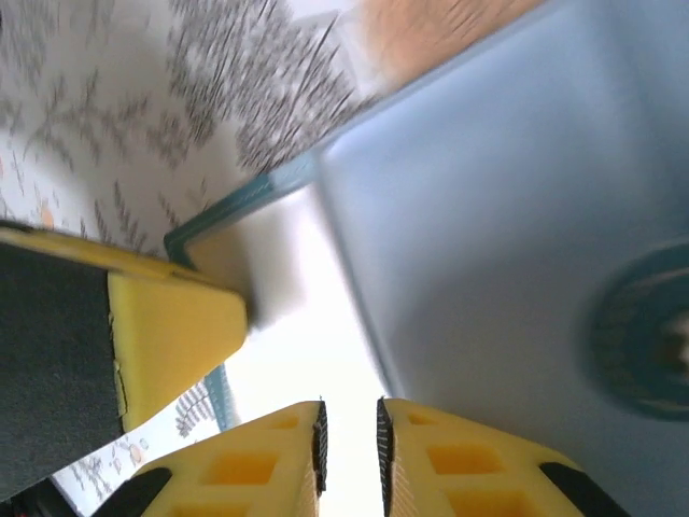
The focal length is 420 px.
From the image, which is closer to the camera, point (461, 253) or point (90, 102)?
point (461, 253)

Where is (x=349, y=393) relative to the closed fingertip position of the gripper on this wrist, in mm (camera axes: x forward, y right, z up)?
(23, -1, -2)

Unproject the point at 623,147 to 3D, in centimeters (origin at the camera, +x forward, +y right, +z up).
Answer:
(7.0, 4.7, 1.9)

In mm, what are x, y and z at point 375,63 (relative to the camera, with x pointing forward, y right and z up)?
(92, 6, 43)

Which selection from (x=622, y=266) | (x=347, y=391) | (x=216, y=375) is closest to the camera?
(x=622, y=266)

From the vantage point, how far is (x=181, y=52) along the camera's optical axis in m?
0.125

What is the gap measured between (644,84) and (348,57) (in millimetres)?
58

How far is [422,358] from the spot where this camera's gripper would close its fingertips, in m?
0.022

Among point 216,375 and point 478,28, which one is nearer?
point 478,28

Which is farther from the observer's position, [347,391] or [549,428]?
[347,391]

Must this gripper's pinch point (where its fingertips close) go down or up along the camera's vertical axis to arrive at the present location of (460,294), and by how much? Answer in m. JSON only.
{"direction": "up", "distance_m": 0.028}

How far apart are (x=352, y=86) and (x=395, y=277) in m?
0.045

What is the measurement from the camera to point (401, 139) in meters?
0.092

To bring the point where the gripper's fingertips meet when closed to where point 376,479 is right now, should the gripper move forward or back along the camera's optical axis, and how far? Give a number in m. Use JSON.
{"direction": "forward", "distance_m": 0.025}

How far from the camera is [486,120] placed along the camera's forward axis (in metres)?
0.081

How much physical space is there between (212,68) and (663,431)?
13.6 cm

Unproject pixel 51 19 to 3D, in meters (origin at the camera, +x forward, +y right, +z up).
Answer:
(0.162, -0.116, 0.093)

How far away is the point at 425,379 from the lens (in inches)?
4.00

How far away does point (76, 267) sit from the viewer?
0.285 feet

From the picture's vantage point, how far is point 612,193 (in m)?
0.072

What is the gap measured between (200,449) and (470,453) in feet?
0.147

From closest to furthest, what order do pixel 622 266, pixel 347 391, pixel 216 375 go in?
pixel 622 266, pixel 347 391, pixel 216 375

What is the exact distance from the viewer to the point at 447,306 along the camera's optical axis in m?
0.094

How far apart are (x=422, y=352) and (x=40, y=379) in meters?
0.083

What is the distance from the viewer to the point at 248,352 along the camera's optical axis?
0.138 m

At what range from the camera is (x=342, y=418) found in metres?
0.120

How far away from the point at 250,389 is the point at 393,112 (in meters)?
0.100
